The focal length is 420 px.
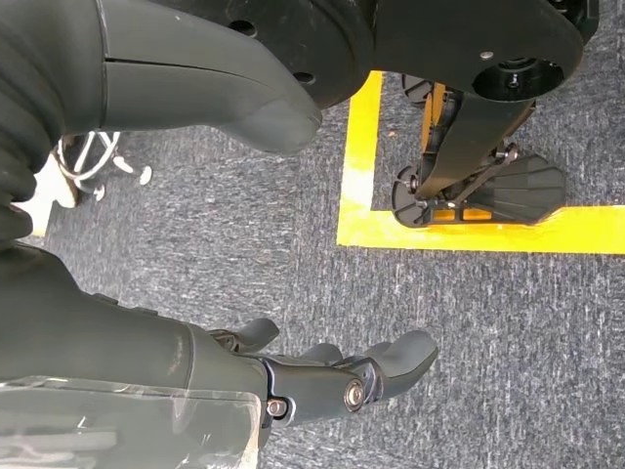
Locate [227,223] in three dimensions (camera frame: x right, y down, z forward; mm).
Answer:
(-191, -25, 951)

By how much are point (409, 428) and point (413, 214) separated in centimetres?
33.3

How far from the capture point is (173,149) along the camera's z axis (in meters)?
1.107

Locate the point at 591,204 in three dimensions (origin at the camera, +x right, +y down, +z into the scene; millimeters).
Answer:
(372, -40, 549)

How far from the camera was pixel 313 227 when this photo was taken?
2.656 ft

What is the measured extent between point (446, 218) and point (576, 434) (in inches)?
13.04

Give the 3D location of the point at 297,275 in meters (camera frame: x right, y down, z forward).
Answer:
(-0.029, 0.078, 0.814)

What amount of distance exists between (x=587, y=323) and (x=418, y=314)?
0.751 feet

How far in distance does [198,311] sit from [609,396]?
77.5cm

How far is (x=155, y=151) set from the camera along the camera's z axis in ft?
3.783

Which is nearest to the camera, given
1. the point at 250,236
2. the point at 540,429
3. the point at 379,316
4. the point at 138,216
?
the point at 540,429

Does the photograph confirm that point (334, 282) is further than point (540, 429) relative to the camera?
Yes

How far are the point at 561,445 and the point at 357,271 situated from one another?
381mm

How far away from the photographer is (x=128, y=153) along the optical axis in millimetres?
1229

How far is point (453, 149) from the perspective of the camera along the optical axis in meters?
0.391

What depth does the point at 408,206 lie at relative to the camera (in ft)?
2.226

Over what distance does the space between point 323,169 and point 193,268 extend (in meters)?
0.402

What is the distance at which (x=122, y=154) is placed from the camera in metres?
1.245

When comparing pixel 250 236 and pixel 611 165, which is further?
pixel 250 236

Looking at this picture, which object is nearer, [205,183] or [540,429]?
[540,429]

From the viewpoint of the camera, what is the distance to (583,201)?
0.555 m

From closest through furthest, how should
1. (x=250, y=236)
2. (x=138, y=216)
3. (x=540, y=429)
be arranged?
(x=540, y=429) < (x=250, y=236) < (x=138, y=216)

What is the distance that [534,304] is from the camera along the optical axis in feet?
1.870
